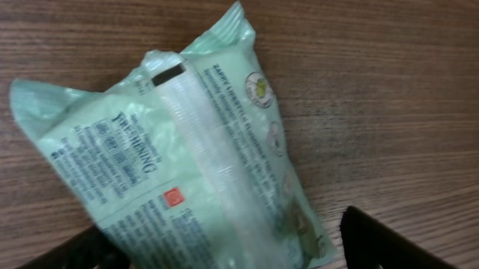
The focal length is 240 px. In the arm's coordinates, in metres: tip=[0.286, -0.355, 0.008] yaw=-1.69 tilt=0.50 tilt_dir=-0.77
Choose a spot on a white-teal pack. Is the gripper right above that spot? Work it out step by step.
White-teal pack: at (162, 146)
Going straight down, the gripper lands at: (238, 220)
Offset right in the picture ≈ -0.028 m
Offset up in the picture ≈ 0.032 m
Picture right, in the arm's axes = (cos(yaw), sin(yaw)) = (cos(-1.69), sin(-1.69)) = (-0.119, -0.993)
Picture up, in the arm's axes = (-sin(yaw), cos(yaw)) = (0.993, -0.119)
Move = offset right × picture right + offset up × picture up = -0.028 × (-0.119, -0.993) + 0.032 × (0.993, -0.119) = (0.035, 0.024) m
New position = tip + move = (0.286, -0.355) + (0.035, 0.024) = (0.321, -0.331) m
Distance to move = √(0.035² + 0.024²) = 0.042 m
Lined up (within 0.02 m)? 0.042 ≥ 0.02, so no
